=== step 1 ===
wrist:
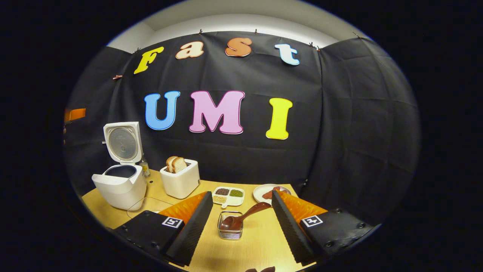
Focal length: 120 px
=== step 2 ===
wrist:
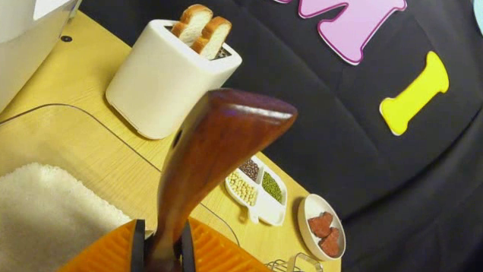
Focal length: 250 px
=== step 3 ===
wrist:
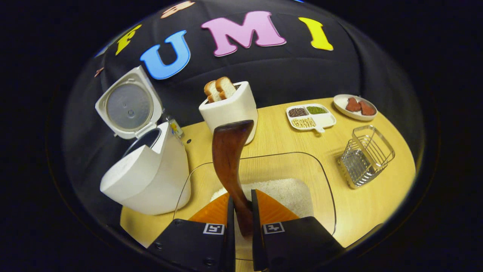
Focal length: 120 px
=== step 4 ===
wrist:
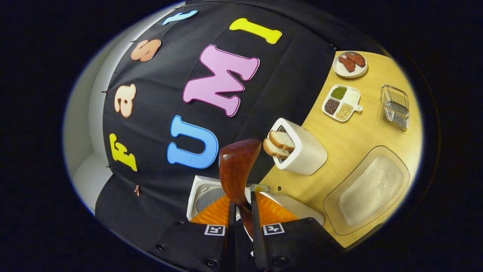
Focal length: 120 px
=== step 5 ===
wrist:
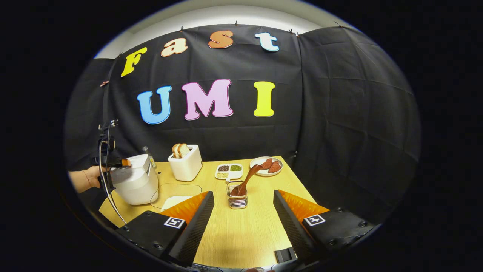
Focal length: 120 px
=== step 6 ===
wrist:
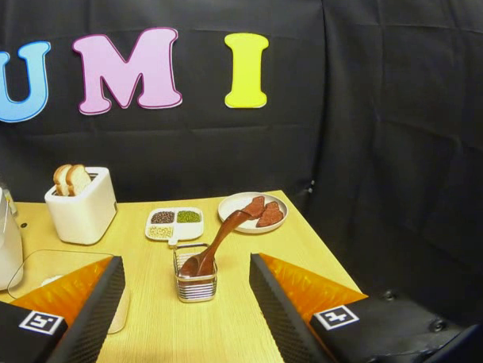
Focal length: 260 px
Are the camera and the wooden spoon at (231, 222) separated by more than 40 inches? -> Nope.
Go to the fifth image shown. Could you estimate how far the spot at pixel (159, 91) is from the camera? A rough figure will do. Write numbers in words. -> Twenty-eight inches.
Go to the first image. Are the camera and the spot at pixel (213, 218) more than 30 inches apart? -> Nope.
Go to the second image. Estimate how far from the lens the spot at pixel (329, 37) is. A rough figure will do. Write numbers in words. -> Twenty-two inches.
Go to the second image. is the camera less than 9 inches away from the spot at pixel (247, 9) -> Nope.
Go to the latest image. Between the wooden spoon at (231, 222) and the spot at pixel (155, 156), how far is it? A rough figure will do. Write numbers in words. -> Twenty-one inches.
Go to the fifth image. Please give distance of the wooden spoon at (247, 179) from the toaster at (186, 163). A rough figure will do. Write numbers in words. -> Fourteen inches.
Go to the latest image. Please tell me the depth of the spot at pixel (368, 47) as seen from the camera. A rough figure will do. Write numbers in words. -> Twenty-nine inches.
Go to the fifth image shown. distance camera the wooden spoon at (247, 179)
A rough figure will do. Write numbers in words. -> Seventeen inches.
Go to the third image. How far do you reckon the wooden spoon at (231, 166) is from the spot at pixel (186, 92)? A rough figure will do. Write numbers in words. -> Twenty-six inches.
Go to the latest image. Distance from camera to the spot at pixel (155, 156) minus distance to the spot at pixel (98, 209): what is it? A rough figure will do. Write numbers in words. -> Ten inches.
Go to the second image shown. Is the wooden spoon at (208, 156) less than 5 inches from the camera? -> Yep.
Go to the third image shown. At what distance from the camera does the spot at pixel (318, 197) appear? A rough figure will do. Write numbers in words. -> Seven inches.
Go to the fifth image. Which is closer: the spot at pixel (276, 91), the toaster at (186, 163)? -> The toaster at (186, 163).
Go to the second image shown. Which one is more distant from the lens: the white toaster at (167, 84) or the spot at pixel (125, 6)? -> The spot at pixel (125, 6).
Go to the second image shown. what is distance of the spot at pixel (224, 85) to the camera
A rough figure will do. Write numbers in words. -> Twenty-five inches.
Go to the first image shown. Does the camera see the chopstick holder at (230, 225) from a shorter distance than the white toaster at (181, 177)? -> Yep.
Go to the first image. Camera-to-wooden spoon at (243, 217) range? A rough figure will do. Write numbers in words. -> Eleven inches.
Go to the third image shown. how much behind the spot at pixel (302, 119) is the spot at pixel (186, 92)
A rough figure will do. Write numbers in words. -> Eight inches.
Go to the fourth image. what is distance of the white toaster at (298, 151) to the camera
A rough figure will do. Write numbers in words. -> Thirteen inches.
